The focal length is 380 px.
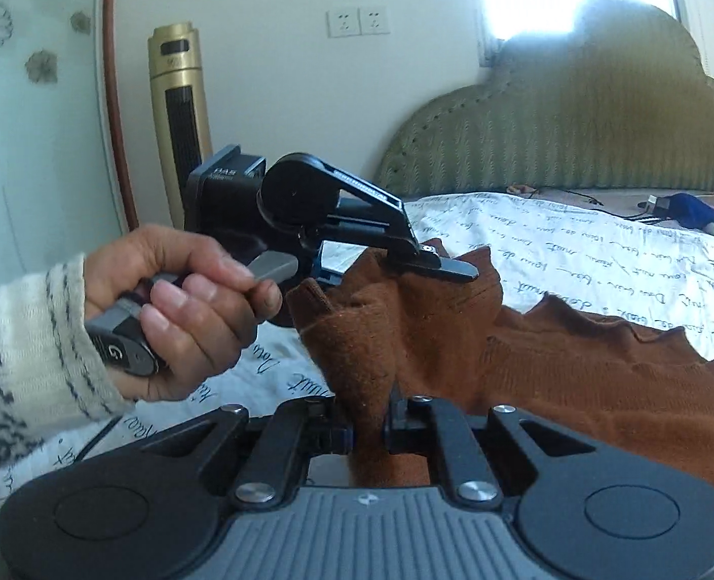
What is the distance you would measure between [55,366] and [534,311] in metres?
0.376

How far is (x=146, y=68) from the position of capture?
33.31 inches

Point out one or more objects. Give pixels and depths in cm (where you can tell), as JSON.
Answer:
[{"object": "rust-brown knitted garment", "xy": [601, 383], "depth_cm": 24.3}, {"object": "cream knitted sleeve", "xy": [24, 348]}, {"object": "gold tower fan", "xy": [178, 120], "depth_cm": 72.9}, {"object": "olive-green headboard", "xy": [576, 140], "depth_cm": 100.6}]

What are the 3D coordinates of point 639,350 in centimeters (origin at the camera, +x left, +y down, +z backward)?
(-25.9, 5.5, -27.6)

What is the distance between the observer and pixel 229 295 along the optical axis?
17.2 centimetres

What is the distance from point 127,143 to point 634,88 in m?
1.686

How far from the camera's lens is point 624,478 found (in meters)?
0.050

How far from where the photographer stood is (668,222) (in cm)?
73.9

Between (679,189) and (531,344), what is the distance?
149.7cm

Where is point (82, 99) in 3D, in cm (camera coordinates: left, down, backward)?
(74.1, -51.0, -72.3)

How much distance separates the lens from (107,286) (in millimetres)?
157

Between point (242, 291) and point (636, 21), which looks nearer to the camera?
point (242, 291)

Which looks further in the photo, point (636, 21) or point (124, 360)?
point (636, 21)

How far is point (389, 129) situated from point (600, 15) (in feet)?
2.903

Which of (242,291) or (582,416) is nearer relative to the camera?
(242,291)

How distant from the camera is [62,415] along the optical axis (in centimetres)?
14.0

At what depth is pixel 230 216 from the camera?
0.218m

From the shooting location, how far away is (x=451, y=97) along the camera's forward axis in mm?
953
